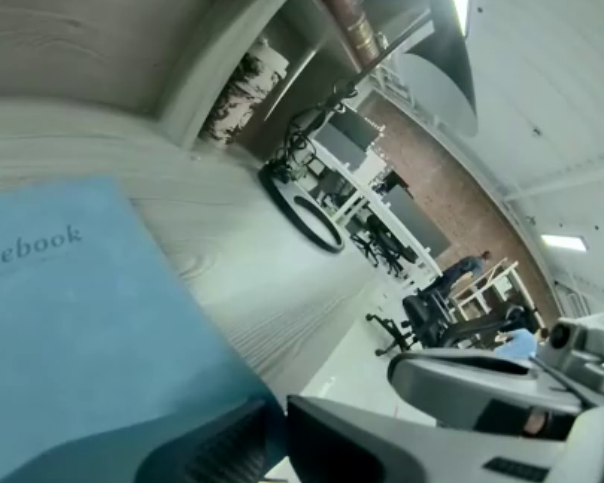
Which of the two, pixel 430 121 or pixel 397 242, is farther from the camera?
pixel 430 121

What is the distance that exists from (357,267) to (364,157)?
2189mm

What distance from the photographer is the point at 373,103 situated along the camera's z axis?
14.912 ft

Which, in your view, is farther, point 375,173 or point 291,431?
point 375,173

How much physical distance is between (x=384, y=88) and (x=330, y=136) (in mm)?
3253

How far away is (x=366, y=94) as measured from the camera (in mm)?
4591

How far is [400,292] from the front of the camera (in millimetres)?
3351

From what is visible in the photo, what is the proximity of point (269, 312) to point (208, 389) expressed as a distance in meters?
0.081

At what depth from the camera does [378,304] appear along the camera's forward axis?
8.050 feet

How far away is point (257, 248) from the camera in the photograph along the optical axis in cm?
23.2

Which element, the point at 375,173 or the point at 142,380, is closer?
the point at 142,380

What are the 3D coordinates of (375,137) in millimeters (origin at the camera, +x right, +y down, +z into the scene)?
(757, -1084, 2285)

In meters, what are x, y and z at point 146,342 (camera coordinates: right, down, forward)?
(-0.087, 0.054, 0.100)

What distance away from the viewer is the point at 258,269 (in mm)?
207

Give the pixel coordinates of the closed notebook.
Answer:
(29, 340)

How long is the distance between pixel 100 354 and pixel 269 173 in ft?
1.182

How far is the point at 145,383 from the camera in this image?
8.7cm

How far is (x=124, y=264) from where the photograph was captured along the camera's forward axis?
0.388 ft
